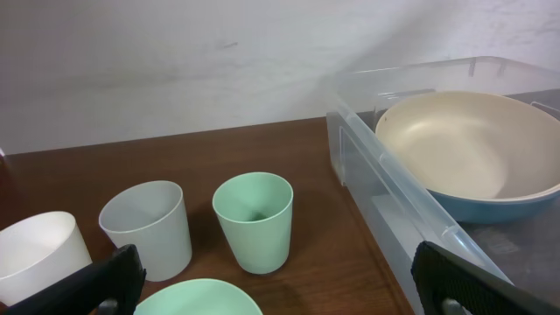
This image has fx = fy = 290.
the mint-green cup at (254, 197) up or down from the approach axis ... Down
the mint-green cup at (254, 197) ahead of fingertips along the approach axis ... 19.3 centimetres
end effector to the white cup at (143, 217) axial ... 17.9 centimetres
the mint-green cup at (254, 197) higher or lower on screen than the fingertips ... Higher
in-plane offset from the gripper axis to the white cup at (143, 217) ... Left by 15.2 centimetres / down by 12.3 centimetres
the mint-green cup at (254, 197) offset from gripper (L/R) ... Left by 3.0 centimetres
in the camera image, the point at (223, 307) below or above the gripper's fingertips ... Below
